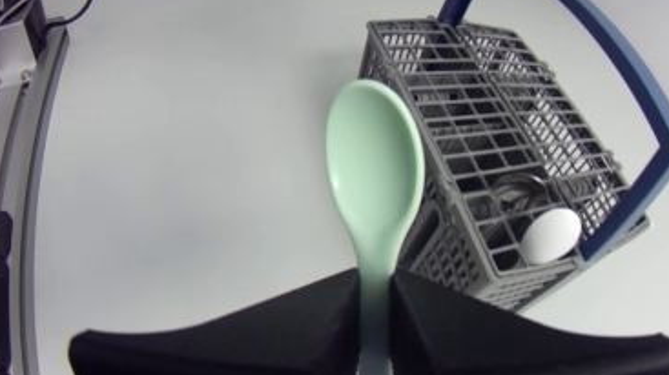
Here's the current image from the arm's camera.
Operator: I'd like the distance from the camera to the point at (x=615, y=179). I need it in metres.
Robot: 0.246 metres
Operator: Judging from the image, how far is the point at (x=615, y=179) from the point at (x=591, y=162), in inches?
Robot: 0.9 inches
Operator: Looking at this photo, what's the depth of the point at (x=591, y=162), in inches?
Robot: 9.9 inches
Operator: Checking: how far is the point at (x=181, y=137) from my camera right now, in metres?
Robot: 0.363 metres
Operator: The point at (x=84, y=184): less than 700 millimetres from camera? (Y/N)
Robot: Y
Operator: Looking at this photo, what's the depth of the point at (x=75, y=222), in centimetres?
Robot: 29.6 centimetres
